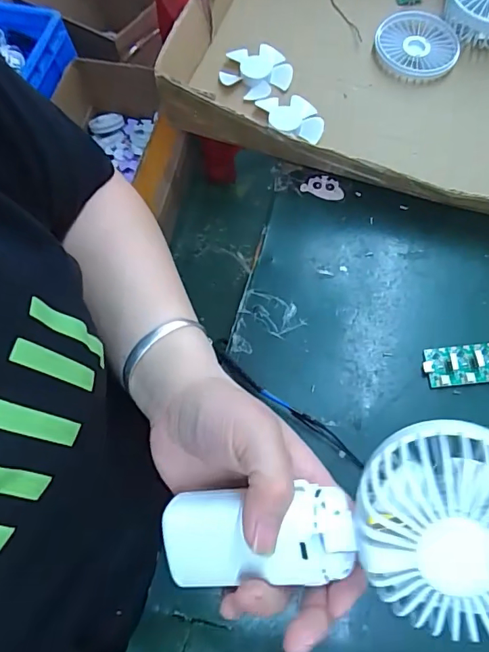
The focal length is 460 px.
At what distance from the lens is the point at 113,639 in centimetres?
36.3

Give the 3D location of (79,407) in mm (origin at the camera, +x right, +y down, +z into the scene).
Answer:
(-79, 39, 249)

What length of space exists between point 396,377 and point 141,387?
188 millimetres

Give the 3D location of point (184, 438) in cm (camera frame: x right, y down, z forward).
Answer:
(-3.0, 6.0, 26.6)

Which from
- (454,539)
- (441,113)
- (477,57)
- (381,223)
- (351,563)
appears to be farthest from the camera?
(441,113)

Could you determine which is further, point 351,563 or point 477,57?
point 477,57

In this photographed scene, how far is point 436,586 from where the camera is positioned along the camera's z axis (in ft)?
0.638

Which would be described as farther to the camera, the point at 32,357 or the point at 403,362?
the point at 403,362

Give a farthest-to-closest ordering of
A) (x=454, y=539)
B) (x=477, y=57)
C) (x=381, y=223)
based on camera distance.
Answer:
(x=477, y=57), (x=381, y=223), (x=454, y=539)

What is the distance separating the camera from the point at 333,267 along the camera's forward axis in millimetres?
385

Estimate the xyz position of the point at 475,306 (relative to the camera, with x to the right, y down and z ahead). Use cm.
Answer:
(19.4, -1.7, 36.0)

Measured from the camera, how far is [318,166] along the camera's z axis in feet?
1.338

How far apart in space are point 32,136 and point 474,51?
458 millimetres

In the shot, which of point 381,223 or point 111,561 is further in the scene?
point 381,223

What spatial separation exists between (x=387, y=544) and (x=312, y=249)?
250 mm

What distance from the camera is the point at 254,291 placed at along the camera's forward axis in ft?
1.266

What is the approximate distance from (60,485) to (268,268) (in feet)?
0.726

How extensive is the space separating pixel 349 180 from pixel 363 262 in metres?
0.083

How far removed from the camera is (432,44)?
17.86 inches

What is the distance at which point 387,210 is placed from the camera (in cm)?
40.1

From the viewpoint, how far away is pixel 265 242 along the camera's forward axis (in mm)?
395

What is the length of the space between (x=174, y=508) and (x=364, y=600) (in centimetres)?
14.8

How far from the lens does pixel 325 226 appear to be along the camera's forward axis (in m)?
0.403
